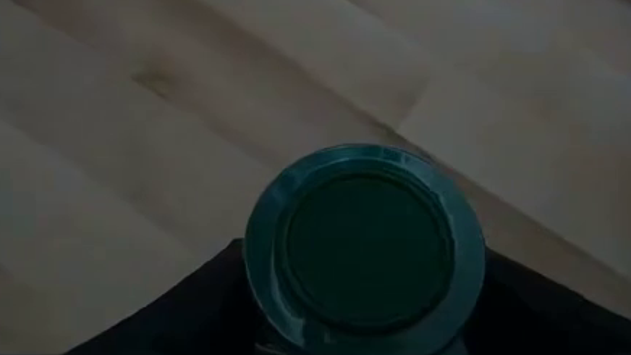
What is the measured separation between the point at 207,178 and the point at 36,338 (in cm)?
8.9

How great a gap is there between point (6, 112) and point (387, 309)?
20.0cm

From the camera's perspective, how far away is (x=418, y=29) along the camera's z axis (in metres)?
0.23

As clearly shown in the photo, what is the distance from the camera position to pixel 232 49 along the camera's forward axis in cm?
22.0

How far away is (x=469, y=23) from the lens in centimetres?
23.4

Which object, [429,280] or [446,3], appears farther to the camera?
[446,3]

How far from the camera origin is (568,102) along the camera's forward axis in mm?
227

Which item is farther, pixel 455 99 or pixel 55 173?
pixel 455 99

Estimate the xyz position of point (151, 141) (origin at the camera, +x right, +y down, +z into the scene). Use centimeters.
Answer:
(-7.1, -1.6, 20.5)

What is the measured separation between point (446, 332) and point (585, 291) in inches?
6.30

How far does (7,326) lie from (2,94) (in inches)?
3.89

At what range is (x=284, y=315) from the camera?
0.08 metres

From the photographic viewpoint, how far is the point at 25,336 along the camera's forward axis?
0.594 ft

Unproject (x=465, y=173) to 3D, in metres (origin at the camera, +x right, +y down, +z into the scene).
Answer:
(0.068, -0.002, 0.213)

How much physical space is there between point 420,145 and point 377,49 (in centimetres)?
5.1

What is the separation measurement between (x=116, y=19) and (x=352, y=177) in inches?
7.19

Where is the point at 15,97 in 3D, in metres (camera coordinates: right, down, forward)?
(-0.132, -0.035, 0.206)

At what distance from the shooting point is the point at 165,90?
21.2cm

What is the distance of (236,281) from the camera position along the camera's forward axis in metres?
0.08

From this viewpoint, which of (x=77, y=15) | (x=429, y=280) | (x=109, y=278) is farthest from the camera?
(x=77, y=15)

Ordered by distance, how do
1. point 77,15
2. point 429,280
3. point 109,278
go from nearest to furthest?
point 429,280
point 109,278
point 77,15

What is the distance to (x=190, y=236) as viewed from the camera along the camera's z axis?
0.20 metres

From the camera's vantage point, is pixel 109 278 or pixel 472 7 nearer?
pixel 109 278
